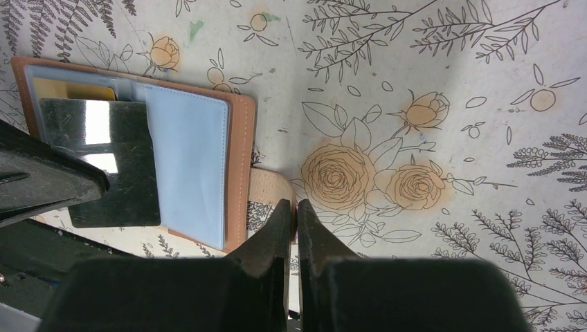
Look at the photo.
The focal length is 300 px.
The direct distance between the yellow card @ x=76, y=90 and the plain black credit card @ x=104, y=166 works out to 46mm.
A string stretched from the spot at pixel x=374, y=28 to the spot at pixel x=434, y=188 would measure 83mm.
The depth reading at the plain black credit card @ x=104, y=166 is 182mm.
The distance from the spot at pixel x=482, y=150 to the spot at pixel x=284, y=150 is 98mm.
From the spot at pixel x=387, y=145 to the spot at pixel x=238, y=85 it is 84mm.
